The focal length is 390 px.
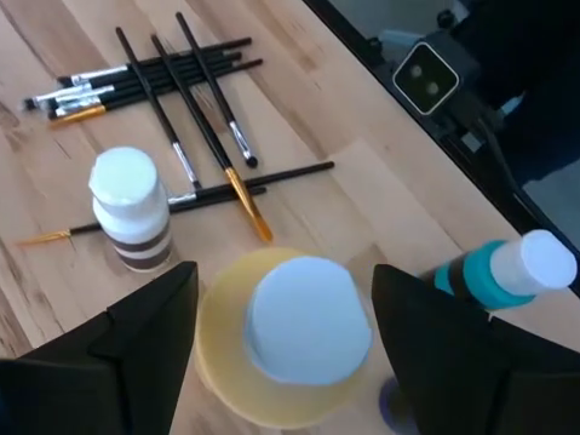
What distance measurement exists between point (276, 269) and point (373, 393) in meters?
0.187

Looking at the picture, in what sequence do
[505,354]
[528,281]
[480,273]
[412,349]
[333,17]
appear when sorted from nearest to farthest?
[505,354] → [412,349] → [528,281] → [480,273] → [333,17]

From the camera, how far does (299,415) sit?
0.103 metres

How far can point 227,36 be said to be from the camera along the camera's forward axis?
0.323m

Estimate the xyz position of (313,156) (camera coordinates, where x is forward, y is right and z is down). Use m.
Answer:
(0.297, 0.016, -0.045)

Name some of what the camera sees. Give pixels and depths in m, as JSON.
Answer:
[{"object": "white cap", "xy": [506, 270], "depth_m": 0.193}]

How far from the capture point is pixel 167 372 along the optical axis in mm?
77

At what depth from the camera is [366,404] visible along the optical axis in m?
0.239

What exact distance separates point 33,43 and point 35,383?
331 mm

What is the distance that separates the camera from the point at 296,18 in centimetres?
34.8

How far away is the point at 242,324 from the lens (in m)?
0.101

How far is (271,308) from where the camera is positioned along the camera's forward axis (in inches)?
3.42

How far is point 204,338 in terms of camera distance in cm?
10.3

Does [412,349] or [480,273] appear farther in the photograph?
[480,273]

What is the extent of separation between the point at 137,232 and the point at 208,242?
0.083 m

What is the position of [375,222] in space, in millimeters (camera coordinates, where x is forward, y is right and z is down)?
(288, 61, 4)

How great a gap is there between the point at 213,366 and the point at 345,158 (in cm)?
22.8

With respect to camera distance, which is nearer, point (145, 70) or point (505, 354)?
point (505, 354)
